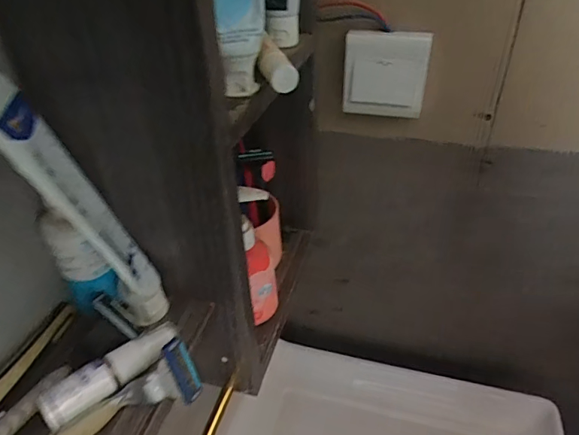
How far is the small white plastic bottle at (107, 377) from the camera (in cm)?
24.2
